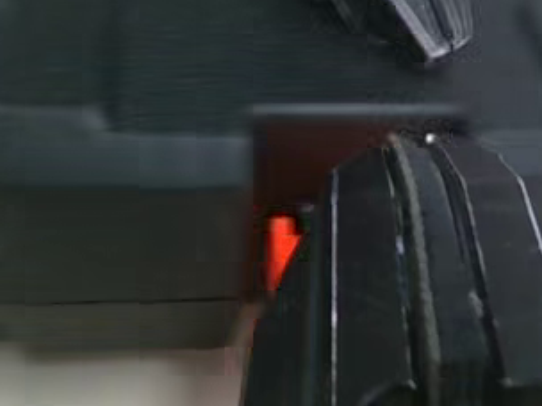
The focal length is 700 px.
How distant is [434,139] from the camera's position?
82 millimetres

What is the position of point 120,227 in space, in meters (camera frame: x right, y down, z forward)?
(-0.021, 0.003, 0.103)

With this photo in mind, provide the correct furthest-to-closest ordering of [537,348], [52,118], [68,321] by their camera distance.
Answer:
1. [68,321]
2. [52,118]
3. [537,348]

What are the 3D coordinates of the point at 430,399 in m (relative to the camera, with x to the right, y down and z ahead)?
(0.013, 0.016, 0.057)

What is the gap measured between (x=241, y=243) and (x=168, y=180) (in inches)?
0.63

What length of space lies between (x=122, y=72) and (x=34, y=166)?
1.8cm

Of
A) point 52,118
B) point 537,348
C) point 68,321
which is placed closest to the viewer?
point 537,348

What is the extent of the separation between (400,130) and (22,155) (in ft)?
0.17

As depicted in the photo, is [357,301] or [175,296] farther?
[175,296]

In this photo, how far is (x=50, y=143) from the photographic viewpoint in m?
0.10

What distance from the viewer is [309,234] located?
7.3 cm

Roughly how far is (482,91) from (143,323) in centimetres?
6.7

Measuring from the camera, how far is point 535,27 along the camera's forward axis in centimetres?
11.7

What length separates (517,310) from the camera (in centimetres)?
6.0

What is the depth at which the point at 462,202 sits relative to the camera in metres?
0.07

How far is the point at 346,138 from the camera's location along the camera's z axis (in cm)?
10.2

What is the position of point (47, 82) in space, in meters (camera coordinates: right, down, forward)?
(-0.031, -0.017, 0.102)

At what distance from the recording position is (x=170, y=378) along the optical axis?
0.421ft

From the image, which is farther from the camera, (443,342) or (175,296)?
(175,296)

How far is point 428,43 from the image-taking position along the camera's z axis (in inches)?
4.17

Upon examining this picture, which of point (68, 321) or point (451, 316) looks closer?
point (451, 316)

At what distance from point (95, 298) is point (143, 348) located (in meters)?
0.02
